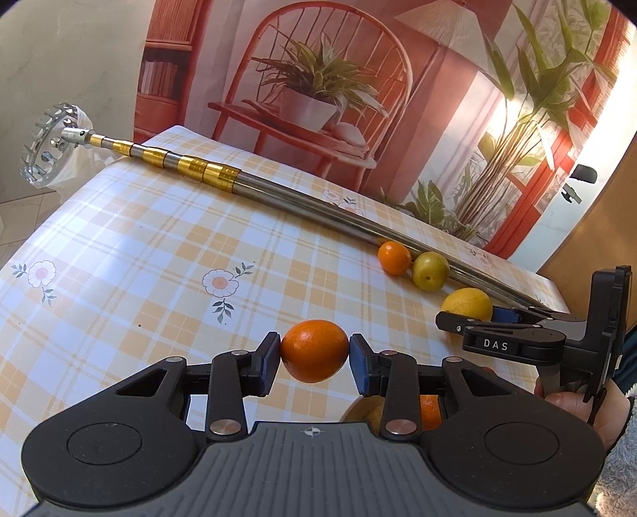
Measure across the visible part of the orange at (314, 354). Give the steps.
Actual size ≈ 3.1 cm
Edge pixels: (314, 319), (314, 383)
Apparent size = 383 − 319 = 64 px
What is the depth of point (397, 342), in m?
0.271
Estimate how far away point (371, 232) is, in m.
0.349
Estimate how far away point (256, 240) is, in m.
0.301
